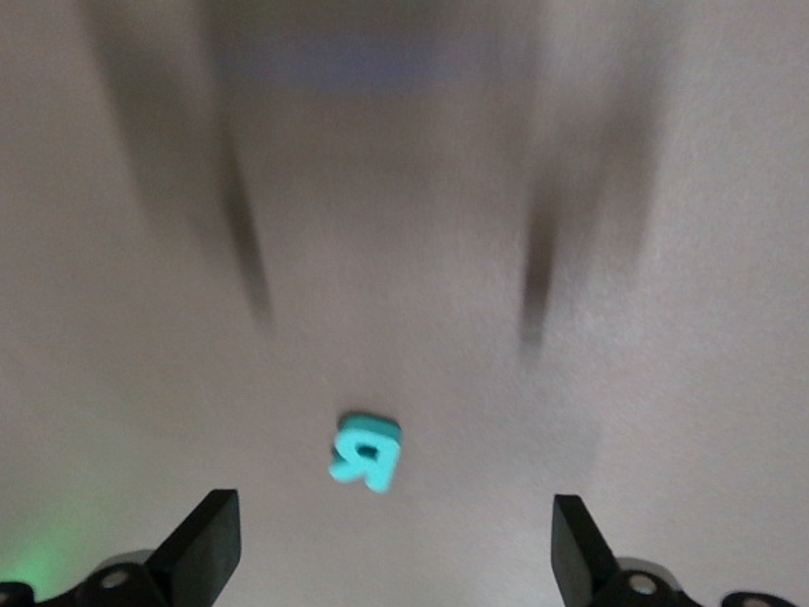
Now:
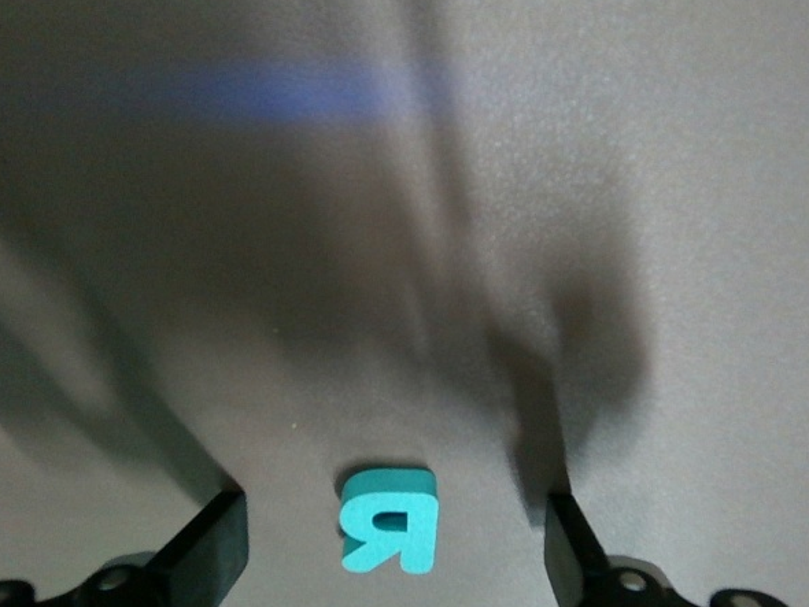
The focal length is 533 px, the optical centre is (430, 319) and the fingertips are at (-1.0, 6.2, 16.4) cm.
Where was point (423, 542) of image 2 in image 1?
[385, 471]
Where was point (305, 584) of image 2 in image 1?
[300, 478]
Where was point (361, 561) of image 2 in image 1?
[343, 472]
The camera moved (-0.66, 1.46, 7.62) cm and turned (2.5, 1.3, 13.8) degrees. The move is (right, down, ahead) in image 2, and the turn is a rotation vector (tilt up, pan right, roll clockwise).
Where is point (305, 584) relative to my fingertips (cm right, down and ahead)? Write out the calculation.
In image 1: (300, 478)
Lens distortion: small
Without the rotation = (300, 478) rotated by (-2.5, -1.3, -13.8) degrees = (331, 533)
Disparity in y = 533 − 584 = -51 px
Pixels from centre = 533 − 319 = 214 px
Depth = (focal length × move down − pixels from centre × move ahead) ÷ disparity = (533 × 1.46 − 214 × 7.62) ÷ (-51) = (778.18 − 1630.68) ÷ (-51) = -852.5 ÷ (-51) = 16.7 cm
Right of the camera = (x − centre x) × depth ÷ focal length = (305 − 430) × 16.7 ÷ 533 = -3.9 cm
Down from the camera = (y − centre y) × depth ÷ focal length = (584 − 319) × 16.7 ÷ 533 = 8.3 cm
Offset = (right, down, depth) − fingertips = (-3.9, 8.3, 16.7) − (-1.0, 6.2, 16.4) = (-2.9, 2.1, 0.3) cm
Between the fingers? no
